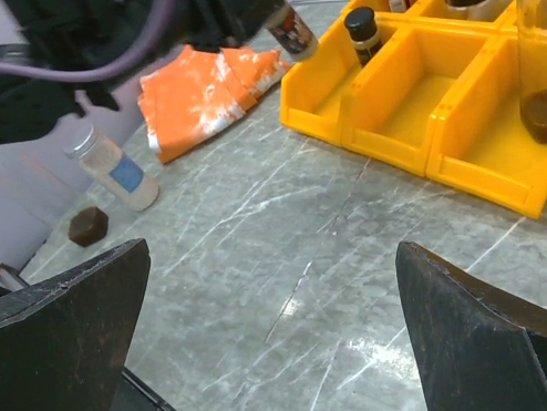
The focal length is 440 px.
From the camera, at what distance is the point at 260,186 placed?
0.62 m

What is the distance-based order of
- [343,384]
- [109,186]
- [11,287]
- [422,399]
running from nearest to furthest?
1. [422,399]
2. [343,384]
3. [109,186]
4. [11,287]

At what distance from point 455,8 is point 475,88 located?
0.12 meters

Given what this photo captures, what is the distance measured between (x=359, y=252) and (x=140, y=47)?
0.30m

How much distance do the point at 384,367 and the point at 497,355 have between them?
0.36 metres

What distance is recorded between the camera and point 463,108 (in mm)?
452

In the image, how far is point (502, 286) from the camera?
39.9cm

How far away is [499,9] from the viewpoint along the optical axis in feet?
1.64

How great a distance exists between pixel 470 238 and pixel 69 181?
0.72 m

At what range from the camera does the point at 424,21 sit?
535 millimetres

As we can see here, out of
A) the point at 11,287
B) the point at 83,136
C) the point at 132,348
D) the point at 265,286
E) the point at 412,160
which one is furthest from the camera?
the point at 11,287

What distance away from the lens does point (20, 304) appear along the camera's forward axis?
9.1 cm

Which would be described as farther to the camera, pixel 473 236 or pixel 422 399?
pixel 473 236

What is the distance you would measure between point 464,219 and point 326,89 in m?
0.30

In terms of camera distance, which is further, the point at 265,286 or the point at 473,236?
the point at 265,286

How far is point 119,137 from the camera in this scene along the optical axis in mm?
896

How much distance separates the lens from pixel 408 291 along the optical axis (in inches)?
5.34

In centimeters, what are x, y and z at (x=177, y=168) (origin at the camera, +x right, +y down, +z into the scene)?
(-15.9, -6.1, 72.8)

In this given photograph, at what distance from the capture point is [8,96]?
1.074 feet

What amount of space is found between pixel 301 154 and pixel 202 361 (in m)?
0.30

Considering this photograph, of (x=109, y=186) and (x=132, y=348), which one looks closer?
(x=132, y=348)

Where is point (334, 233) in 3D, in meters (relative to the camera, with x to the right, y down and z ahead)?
(0.073, 0.033, 0.516)

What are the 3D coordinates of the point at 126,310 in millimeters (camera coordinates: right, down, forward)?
(-44, 32, 132)
